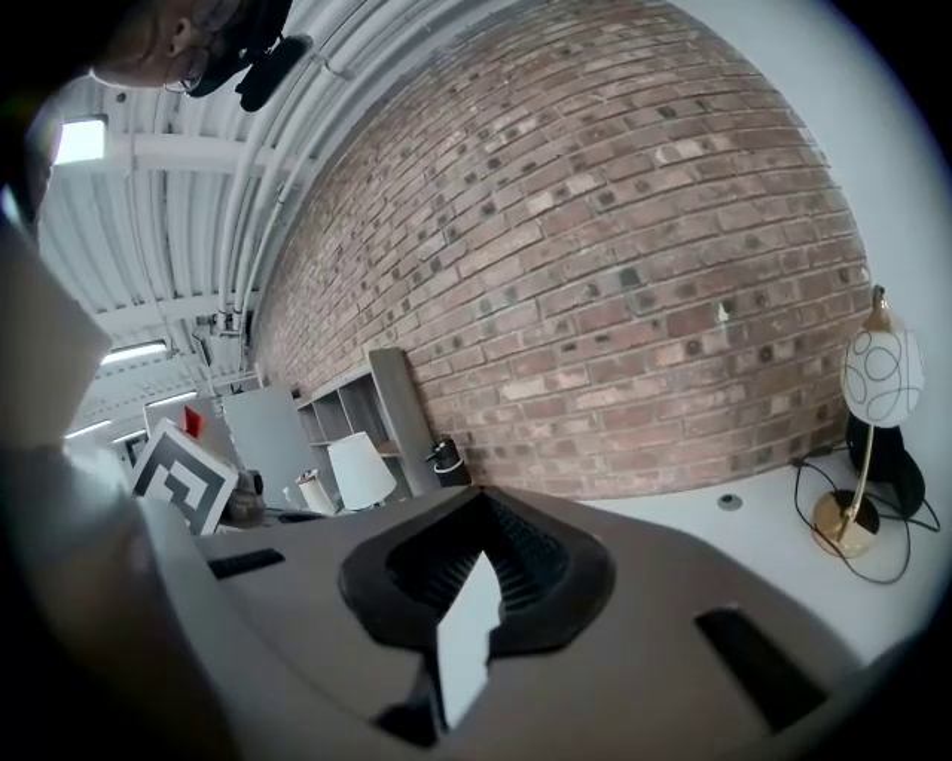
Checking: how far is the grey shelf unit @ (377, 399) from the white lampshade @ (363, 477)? 38.5 cm.
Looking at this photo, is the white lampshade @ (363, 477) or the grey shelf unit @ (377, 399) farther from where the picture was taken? The grey shelf unit.
